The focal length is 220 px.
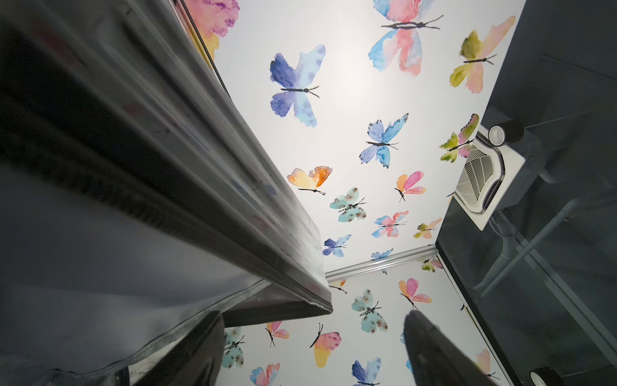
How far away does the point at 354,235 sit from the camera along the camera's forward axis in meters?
0.776

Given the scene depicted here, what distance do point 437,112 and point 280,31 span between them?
384 millimetres

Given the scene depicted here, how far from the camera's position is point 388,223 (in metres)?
0.759

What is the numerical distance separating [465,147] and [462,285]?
0.534 m

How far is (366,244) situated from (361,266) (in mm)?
143

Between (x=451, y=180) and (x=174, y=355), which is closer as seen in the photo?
(x=174, y=355)

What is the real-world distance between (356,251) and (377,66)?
0.610 m

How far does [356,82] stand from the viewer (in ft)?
1.415

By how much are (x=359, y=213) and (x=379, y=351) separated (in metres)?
0.476

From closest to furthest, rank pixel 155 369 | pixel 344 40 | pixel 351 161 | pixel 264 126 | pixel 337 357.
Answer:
pixel 155 369 → pixel 344 40 → pixel 264 126 → pixel 351 161 → pixel 337 357

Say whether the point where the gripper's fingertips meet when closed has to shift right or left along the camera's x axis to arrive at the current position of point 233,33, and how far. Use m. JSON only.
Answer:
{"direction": "left", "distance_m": 0.124}

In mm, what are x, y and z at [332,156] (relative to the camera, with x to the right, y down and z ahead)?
(56, -92, 537)

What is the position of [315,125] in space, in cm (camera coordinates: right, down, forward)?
(1.2, -14.4, 47.6)

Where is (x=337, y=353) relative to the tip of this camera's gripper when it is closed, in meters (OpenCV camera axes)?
(0.100, 0.492, 0.697)

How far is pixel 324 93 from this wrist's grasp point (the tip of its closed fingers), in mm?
418

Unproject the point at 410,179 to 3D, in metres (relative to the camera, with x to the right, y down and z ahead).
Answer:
(0.295, -0.045, 0.638)

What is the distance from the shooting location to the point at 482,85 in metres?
0.475

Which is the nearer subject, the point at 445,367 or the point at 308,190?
the point at 445,367

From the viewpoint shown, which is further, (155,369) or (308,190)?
(308,190)

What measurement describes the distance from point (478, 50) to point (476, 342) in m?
0.825

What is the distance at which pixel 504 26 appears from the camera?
404 mm

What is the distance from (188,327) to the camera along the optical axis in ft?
0.772

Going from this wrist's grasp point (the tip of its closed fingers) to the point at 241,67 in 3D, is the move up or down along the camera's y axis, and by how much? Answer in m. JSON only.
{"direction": "up", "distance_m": 0.262}

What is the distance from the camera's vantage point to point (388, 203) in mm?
693

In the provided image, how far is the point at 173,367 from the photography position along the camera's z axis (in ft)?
0.204

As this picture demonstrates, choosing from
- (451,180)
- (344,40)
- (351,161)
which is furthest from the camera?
(451,180)

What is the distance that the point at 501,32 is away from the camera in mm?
409
